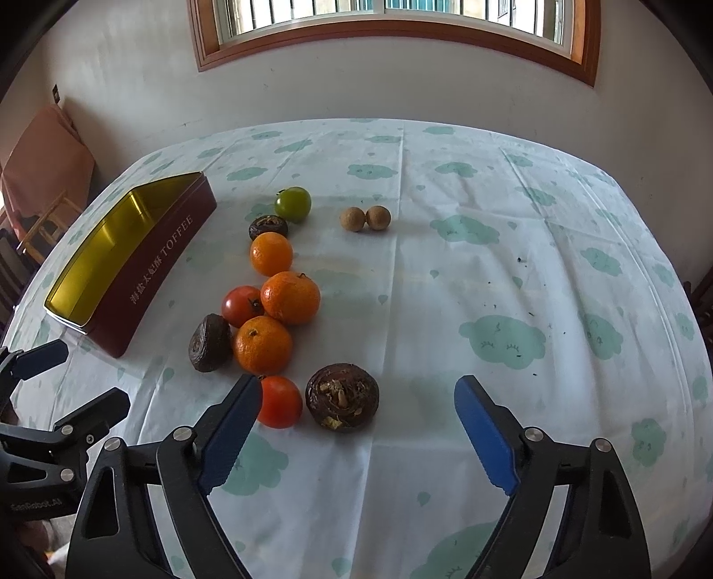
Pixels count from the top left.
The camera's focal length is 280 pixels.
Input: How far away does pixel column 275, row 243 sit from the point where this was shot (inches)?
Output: The depth is 7.9 in.
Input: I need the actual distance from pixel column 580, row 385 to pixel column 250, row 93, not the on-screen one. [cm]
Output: They're about 124.2 cm apart.
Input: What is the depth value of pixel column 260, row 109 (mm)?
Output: It's roughly 845 mm from the lens.
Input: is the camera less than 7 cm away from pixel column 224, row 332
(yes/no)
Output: no
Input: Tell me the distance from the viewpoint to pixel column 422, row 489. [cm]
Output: The depth is 12.2 cm.
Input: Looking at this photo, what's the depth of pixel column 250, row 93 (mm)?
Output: Maybe 789 mm.
